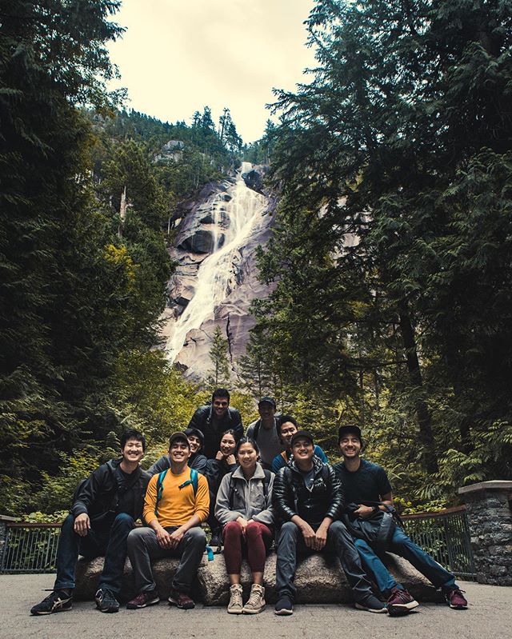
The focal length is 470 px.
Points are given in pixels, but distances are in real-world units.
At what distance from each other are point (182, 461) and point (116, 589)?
1.21 meters

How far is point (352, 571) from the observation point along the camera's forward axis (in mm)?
4023

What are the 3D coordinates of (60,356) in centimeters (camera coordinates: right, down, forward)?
(-559, 105, 1347)

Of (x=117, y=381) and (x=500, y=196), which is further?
(x=117, y=381)

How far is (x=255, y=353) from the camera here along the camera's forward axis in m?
24.4

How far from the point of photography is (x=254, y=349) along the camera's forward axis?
77.6 feet

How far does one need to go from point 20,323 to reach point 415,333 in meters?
9.27

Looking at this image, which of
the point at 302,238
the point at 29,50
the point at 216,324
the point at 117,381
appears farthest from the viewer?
the point at 216,324

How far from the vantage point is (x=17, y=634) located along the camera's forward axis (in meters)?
3.06

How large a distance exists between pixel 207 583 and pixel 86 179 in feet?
47.2

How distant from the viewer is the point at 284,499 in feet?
14.7

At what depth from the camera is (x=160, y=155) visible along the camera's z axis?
65.9 m

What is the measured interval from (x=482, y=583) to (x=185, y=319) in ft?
121

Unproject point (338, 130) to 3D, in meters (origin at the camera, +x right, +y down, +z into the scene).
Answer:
(2.14, -4.92, 12.27)

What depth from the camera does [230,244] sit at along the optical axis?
4916 centimetres

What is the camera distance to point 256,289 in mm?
38344

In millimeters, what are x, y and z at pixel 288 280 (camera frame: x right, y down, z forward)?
(1283, -1552, 18641)

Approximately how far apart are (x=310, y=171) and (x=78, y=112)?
7.68 m

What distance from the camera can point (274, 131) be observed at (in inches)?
512

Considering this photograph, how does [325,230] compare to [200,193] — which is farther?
[200,193]

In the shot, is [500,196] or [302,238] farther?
[302,238]

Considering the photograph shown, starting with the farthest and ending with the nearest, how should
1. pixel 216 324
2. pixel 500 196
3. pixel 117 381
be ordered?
pixel 216 324 > pixel 117 381 > pixel 500 196

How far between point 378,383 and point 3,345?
992cm
